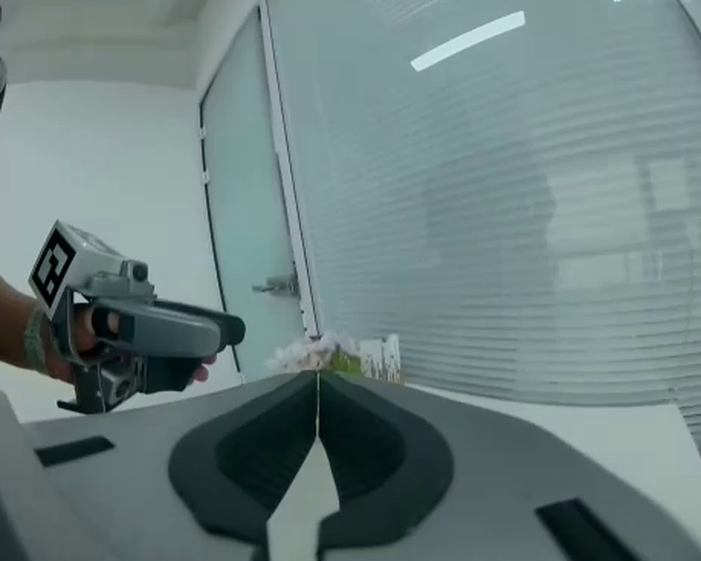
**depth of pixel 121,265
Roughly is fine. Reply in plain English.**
The depth at pixel 121,265 is 0.16 m.

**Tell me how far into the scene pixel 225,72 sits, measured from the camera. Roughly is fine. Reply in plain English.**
The camera is separated from pixel 225,72 by 0.86 m.

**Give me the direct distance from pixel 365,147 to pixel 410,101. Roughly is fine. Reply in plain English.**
The Euclidean distance from pixel 365,147 to pixel 410,101 measures 0.15 m.

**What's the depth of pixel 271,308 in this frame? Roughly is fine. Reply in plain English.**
The distance between the lens and pixel 271,308 is 0.95 m.

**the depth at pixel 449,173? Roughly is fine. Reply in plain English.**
Pixel 449,173 appears at a camera distance of 0.43 m.

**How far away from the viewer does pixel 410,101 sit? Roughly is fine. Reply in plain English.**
Pixel 410,101 appears at a camera distance of 0.42 m.

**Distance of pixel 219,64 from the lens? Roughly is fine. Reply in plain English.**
From where the picture was taken, pixel 219,64 is about 0.88 m away.

